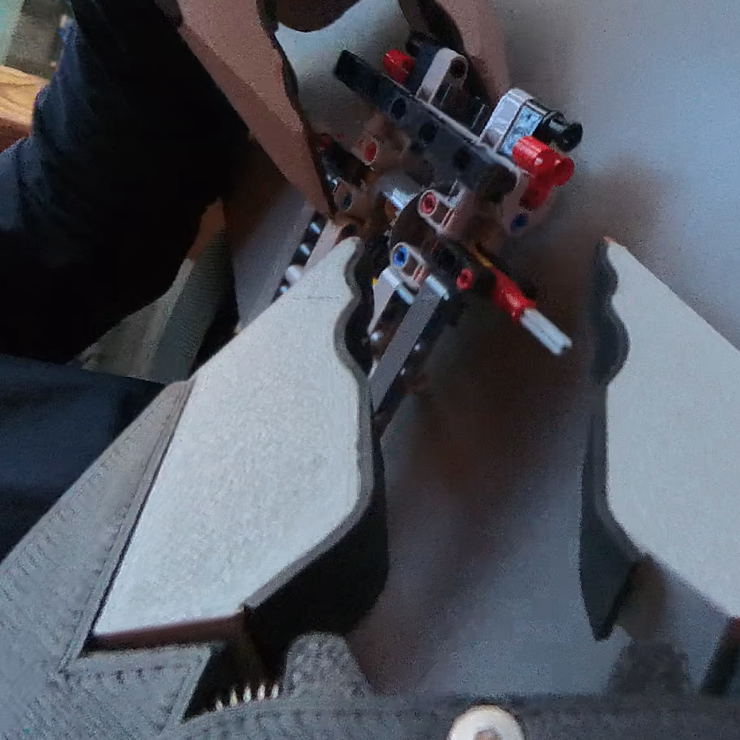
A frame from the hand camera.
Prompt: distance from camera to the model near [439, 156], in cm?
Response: 15.3 centimeters

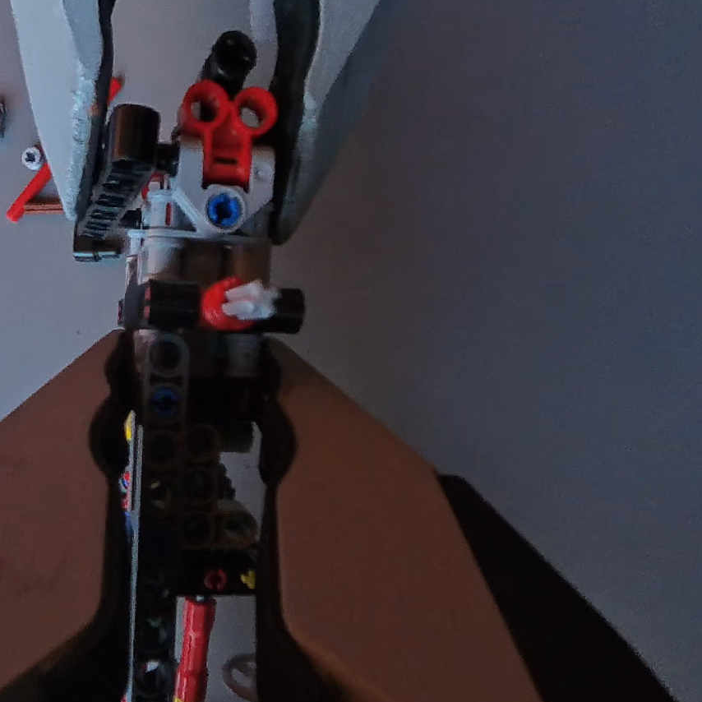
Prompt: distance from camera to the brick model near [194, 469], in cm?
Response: 11.0 centimeters

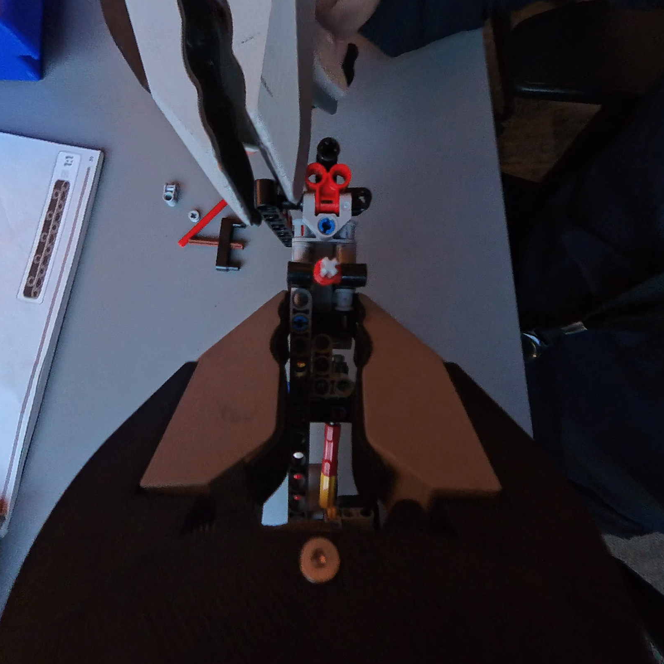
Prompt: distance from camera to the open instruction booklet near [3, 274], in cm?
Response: 22.6 centimeters

